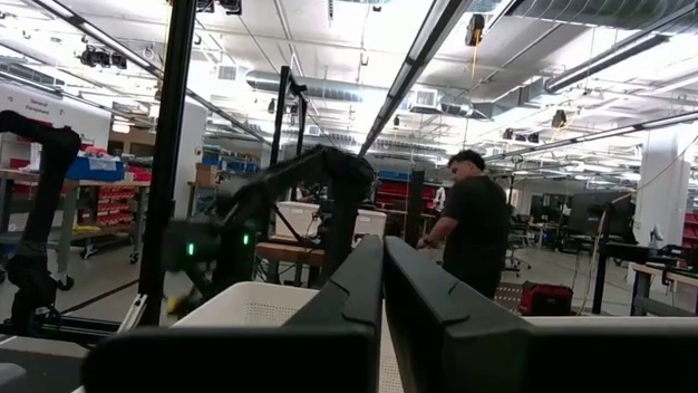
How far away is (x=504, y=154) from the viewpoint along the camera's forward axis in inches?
207.99

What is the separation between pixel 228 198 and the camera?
1.745ft

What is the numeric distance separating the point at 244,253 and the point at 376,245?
459 millimetres

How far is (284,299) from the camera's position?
1.531 ft

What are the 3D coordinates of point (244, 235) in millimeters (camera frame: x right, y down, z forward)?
(-152, 56, 524)

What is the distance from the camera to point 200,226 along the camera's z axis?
49.1 cm

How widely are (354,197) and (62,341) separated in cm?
63.4

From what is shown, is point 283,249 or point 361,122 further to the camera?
point 361,122

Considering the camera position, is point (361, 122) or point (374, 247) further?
point (361, 122)

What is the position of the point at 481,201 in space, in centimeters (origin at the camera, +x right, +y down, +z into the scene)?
(74.0, 2.8, 202.1)

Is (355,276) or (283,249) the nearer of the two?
(355,276)

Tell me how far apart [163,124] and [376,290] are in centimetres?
76.2

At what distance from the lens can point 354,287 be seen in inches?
2.83

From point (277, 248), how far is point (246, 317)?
1.452m

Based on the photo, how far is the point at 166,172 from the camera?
714 millimetres

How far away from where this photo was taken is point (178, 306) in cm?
50.8

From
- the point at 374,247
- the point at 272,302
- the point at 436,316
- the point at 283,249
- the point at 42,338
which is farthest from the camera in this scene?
the point at 283,249

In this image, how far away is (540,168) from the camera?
5.236 meters

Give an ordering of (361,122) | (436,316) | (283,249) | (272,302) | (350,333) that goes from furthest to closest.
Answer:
(361,122) → (283,249) → (272,302) → (436,316) → (350,333)

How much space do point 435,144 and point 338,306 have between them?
220.68 inches

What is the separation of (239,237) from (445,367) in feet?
1.613

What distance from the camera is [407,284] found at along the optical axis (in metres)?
0.077

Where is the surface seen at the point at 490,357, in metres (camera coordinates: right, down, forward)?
(0.018, 0.020, 0.046)
